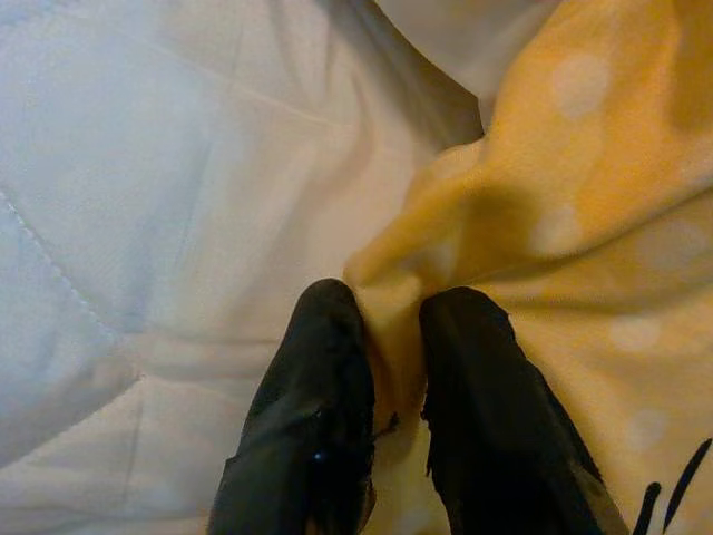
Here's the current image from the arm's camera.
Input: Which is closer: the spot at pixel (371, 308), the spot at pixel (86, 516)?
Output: I'd say the spot at pixel (371, 308).
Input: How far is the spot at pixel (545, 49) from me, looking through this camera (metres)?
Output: The camera is 0.084 m from the spot at pixel (545, 49).
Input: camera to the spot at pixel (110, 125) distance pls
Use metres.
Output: About 0.123 m from the camera.
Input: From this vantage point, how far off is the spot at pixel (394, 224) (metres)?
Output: About 0.089 m from the camera.
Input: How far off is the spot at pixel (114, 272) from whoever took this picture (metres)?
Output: I'd estimate 0.119 m.
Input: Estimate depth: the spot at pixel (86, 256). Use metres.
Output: It's roughly 0.117 m from the lens.
